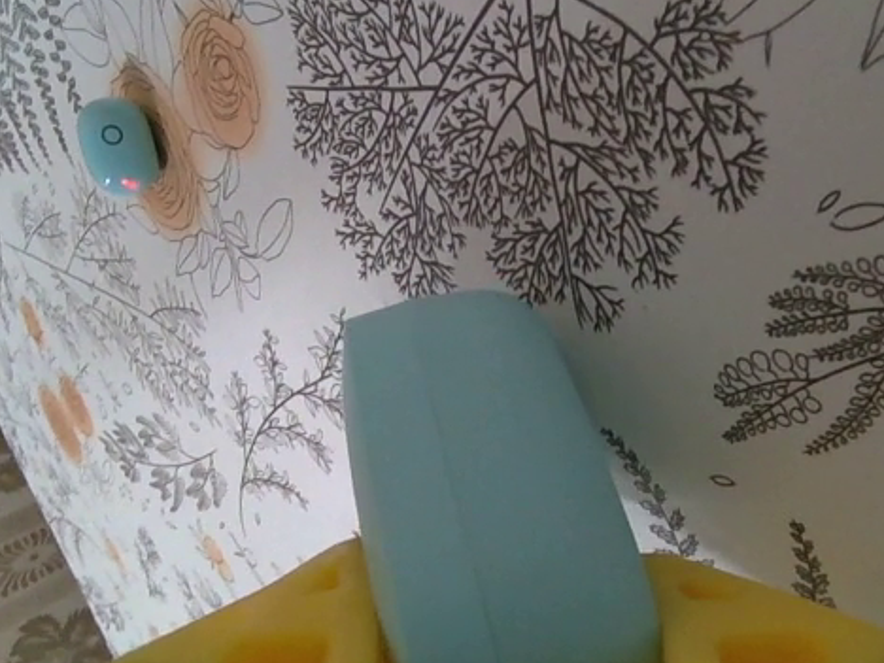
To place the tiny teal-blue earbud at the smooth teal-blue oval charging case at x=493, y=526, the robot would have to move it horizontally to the right in the image.
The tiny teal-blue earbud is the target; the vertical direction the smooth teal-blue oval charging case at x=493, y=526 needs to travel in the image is up.
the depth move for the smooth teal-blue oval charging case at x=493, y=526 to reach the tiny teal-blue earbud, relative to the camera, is farther
